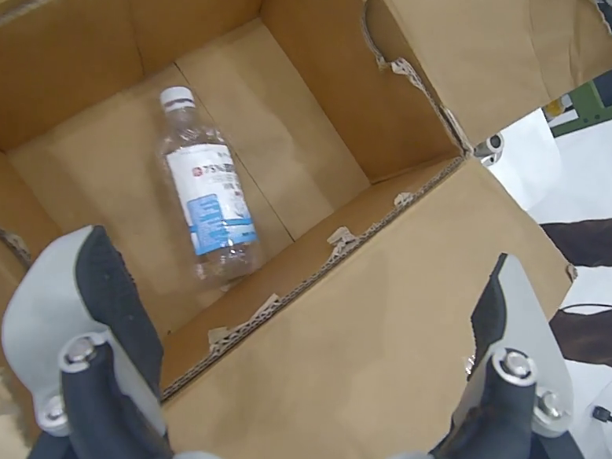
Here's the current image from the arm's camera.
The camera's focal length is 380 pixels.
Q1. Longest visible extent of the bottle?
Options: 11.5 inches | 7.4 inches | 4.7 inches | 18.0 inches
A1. 7.4 inches

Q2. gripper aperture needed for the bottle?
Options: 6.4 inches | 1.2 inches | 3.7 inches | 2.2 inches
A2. 2.2 inches

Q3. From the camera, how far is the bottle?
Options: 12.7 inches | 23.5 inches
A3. 12.7 inches

